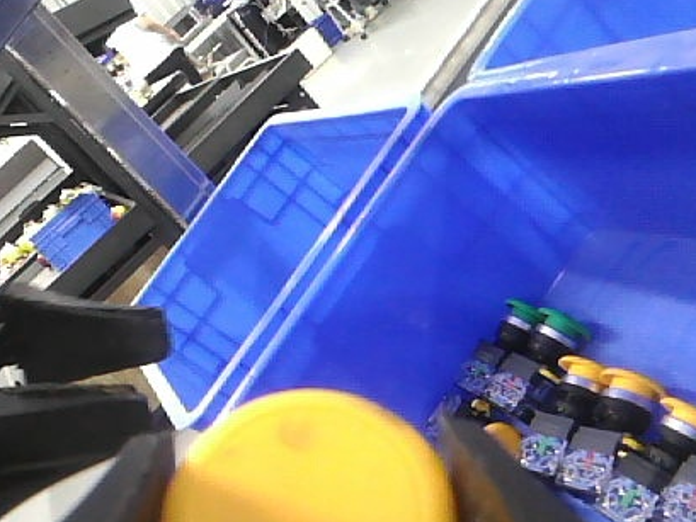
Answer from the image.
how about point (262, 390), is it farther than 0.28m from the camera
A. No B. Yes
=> B
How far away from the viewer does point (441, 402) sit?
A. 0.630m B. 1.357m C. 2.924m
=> A
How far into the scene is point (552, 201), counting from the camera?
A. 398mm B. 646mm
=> B
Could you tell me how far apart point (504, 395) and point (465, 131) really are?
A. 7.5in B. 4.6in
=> A
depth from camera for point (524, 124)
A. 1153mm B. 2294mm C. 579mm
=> C
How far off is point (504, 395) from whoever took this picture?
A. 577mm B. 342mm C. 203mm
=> A
